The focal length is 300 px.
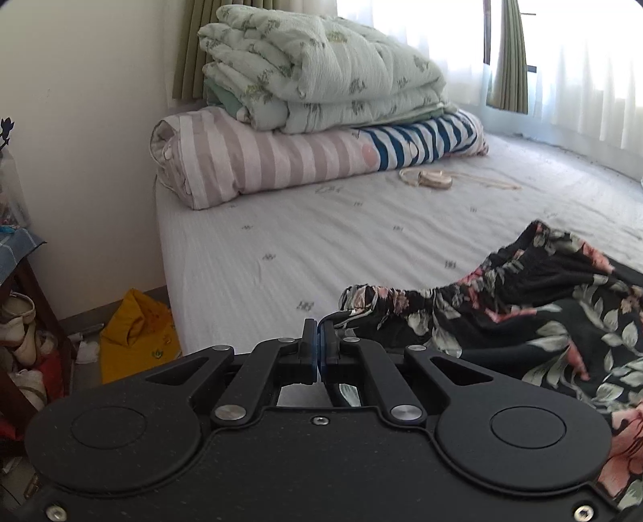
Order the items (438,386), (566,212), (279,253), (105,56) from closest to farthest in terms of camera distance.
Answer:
(438,386)
(279,253)
(566,212)
(105,56)

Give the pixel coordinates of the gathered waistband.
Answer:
[386, 297]

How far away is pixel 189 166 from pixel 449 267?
0.365m

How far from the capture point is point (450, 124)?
657 millimetres

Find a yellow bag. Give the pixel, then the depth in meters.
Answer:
[136,333], 0.808 meters

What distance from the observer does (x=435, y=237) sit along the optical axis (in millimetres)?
338

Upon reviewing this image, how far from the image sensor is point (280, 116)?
444 mm

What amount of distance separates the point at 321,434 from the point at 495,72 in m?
1.754

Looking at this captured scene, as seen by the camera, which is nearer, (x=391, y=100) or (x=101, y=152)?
(x=391, y=100)

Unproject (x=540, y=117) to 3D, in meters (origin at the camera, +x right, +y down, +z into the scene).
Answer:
(1.217, -0.745, 1.207)

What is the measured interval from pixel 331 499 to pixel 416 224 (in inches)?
14.07

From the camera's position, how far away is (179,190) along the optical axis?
1.400 ft

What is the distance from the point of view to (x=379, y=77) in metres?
0.436

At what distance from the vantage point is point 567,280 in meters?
0.206

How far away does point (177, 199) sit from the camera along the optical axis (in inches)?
18.71

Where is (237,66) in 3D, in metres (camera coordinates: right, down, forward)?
(-0.143, -0.319, 0.431)

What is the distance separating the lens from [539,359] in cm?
14.6

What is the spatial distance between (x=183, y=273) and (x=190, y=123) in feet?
0.924

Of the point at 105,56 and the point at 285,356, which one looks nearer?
the point at 285,356
